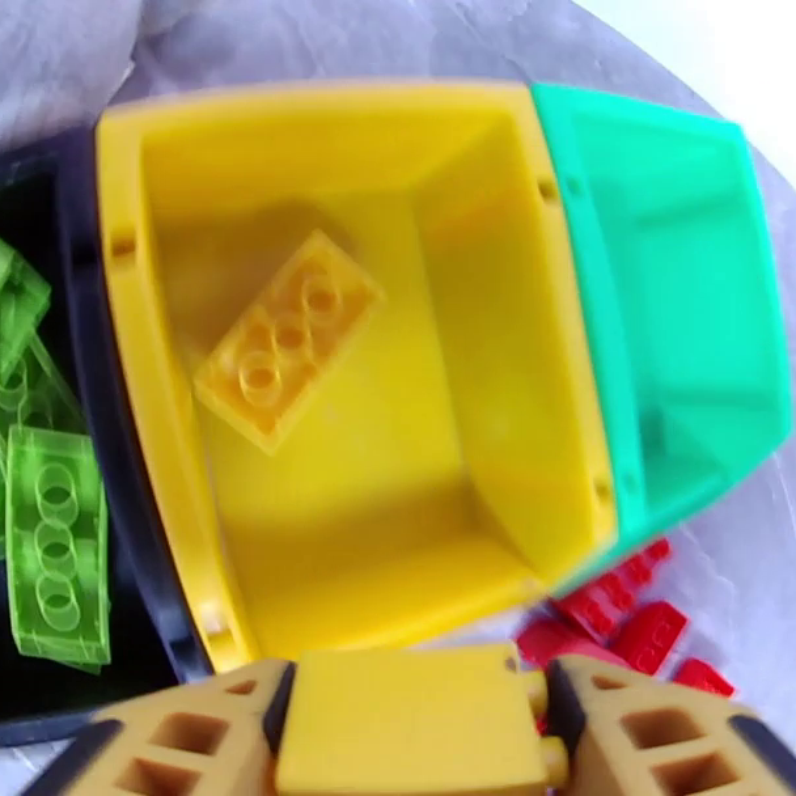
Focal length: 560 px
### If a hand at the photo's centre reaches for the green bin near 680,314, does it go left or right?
Right.

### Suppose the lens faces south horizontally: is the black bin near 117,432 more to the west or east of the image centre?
East.

